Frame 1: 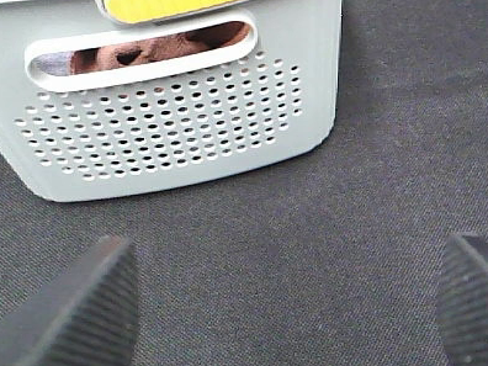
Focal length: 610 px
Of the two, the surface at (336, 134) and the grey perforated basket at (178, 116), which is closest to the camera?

the grey perforated basket at (178, 116)

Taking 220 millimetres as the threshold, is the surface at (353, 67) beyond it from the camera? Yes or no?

yes

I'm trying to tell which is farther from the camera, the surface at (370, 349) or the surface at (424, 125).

the surface at (424, 125)

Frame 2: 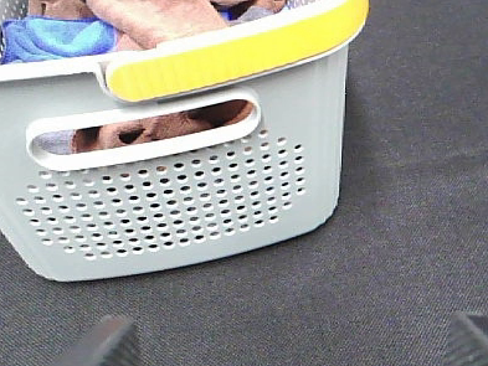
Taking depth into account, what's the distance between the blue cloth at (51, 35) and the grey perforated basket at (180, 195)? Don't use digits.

two hundred fifteen millimetres

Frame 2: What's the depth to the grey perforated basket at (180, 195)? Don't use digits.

three hundred sixty-five millimetres

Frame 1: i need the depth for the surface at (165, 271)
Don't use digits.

four hundred three millimetres

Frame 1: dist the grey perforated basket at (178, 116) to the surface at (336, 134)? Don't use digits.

one hundred forty millimetres

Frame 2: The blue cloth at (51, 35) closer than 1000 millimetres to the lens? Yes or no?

yes

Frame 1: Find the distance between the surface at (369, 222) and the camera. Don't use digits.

four hundred six millimetres

